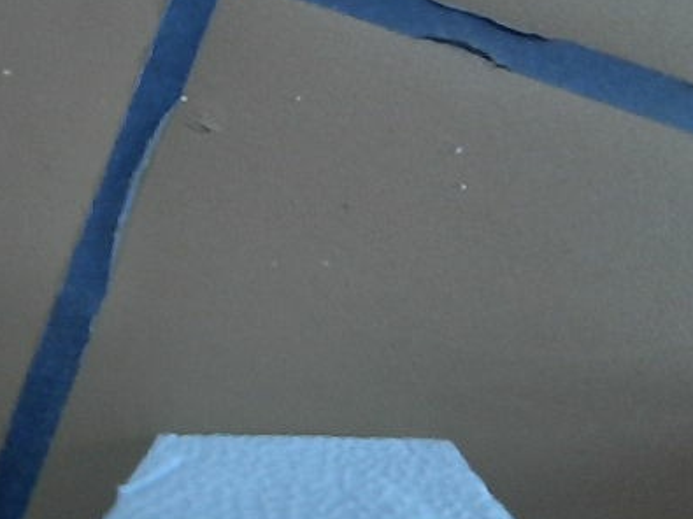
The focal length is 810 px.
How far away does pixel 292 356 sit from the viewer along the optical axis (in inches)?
6.74

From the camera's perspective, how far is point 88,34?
167 millimetres

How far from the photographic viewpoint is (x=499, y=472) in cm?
17.4

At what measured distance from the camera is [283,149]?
17.0cm

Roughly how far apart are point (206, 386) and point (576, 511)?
3.15 inches

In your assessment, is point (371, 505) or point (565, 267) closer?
point (371, 505)

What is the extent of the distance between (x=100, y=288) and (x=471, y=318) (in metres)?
0.078

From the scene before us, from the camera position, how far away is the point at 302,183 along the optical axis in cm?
17.0

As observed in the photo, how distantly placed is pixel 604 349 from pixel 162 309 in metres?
0.092

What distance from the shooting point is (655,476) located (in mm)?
176

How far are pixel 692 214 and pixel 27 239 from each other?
139 millimetres

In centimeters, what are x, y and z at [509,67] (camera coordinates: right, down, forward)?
(3.4, -4.1, 17.2)

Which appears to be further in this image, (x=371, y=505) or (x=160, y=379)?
(x=160, y=379)

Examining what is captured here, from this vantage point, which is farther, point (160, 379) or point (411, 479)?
point (160, 379)

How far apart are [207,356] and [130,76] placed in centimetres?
6.2

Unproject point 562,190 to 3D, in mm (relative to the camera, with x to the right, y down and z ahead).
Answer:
(45, -15, 173)

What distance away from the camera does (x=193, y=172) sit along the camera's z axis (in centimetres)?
16.9

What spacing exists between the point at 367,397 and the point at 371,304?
19 mm

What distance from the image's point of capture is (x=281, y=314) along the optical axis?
0.561ft

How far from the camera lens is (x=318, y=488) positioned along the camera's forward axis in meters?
0.135

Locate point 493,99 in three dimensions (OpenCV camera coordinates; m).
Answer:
(0.031, -0.034, 0.172)
